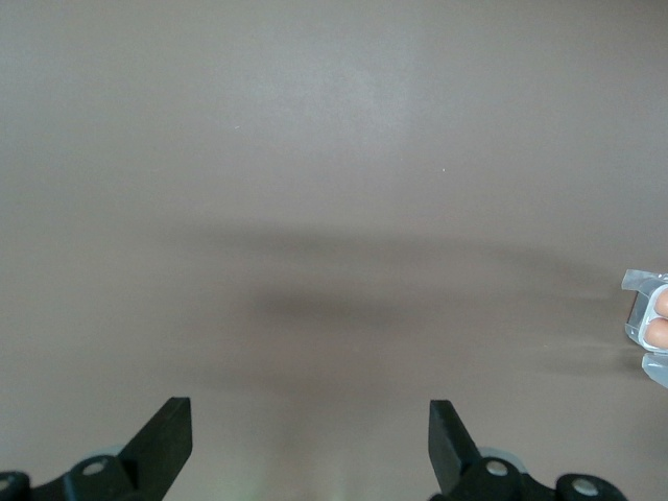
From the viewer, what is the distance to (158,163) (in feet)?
1.731

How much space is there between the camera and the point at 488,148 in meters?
0.528

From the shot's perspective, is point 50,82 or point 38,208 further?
point 38,208

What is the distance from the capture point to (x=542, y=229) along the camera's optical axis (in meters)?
0.556

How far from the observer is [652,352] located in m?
0.572

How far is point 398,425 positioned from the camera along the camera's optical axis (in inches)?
24.62

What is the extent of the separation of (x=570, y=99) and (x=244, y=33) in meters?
0.420

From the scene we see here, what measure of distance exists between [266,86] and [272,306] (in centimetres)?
29.4

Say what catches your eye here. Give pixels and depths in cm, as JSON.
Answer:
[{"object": "box", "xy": [645, 321], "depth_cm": 56.3}]

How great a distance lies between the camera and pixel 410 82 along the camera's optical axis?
508 mm

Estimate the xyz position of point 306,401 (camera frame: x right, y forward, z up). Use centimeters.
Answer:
(-4.7, 61.3, -22.2)

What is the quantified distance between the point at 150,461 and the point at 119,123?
509mm

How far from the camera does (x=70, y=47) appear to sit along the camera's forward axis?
1.617 ft

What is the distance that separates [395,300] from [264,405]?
257 millimetres

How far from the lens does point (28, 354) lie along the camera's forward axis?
58.8 centimetres

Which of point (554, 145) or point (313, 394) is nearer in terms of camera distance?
point (554, 145)

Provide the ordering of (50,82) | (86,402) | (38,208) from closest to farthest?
(50,82), (38,208), (86,402)

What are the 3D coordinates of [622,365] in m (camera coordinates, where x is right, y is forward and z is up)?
(0.433, 0.608, -0.168)
